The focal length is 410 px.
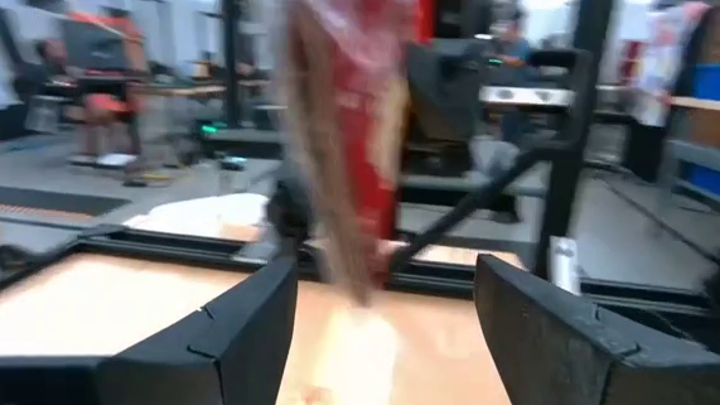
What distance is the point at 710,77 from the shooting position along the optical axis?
308.1 centimetres

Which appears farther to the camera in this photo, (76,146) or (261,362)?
(76,146)

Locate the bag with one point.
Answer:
(351,144)

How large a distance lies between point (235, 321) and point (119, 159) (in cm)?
511.1

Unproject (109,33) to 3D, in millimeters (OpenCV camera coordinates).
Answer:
(-2618, -1761, 4193)

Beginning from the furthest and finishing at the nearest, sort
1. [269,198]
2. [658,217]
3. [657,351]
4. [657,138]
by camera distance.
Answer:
[657,138], [658,217], [269,198], [657,351]

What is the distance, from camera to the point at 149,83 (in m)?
4.523

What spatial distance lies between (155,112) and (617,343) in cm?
536.5

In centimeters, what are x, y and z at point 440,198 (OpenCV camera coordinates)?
(18.3, -0.8, 93.6)

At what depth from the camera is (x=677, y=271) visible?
8.486ft

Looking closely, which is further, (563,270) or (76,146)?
(76,146)

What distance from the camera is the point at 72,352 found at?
0.440m

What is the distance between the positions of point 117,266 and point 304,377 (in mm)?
396

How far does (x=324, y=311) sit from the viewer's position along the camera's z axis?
0.542 metres

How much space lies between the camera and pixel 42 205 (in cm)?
337.0

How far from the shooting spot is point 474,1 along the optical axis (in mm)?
266

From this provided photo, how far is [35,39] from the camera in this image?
4.270m

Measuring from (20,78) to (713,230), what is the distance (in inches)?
262.49
